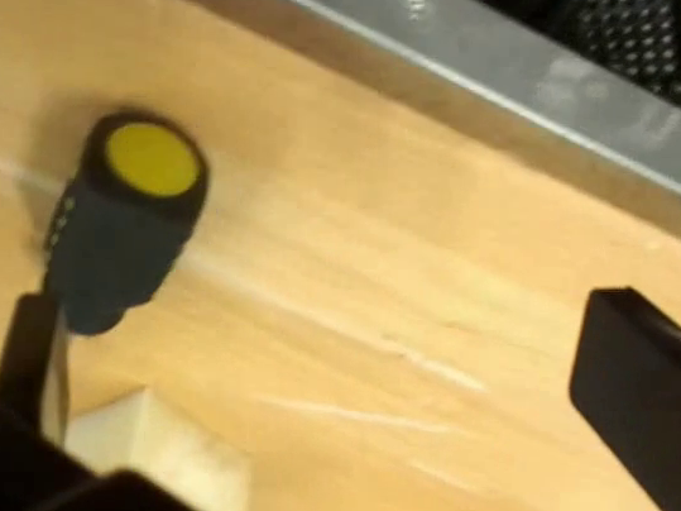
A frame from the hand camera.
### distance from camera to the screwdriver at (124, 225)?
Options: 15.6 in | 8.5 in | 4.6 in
8.5 in

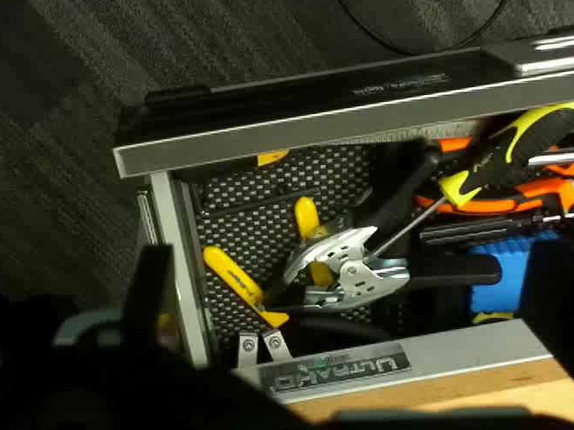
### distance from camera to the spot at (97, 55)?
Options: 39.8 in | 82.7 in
39.8 in

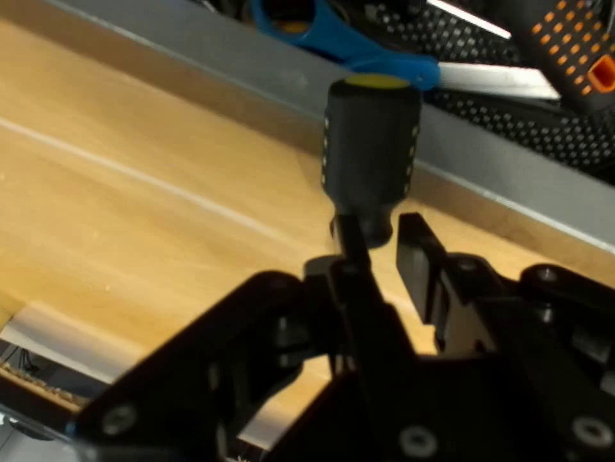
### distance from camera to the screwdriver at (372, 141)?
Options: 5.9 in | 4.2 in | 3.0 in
5.9 in

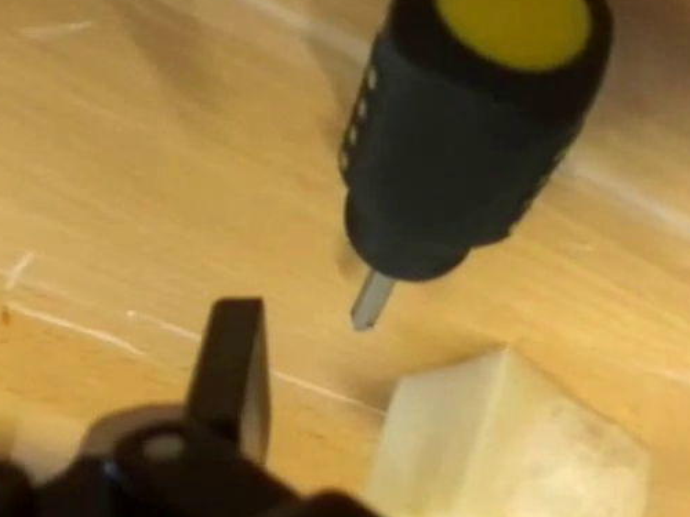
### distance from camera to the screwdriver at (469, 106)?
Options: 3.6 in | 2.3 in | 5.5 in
5.5 in

